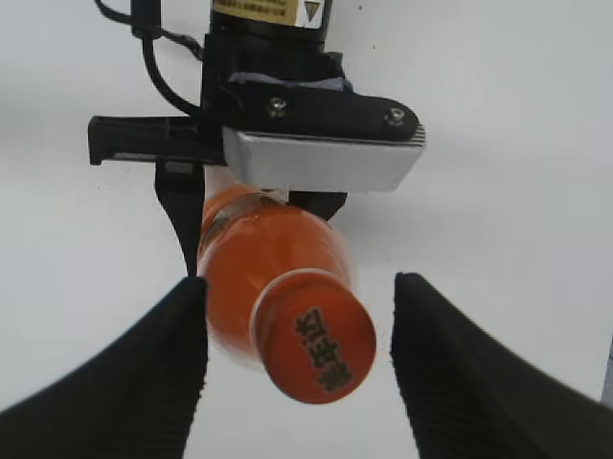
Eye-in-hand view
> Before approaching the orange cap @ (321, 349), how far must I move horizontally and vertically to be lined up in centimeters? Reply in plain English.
You'd go 0.4 centimeters right and 0.4 centimeters down.
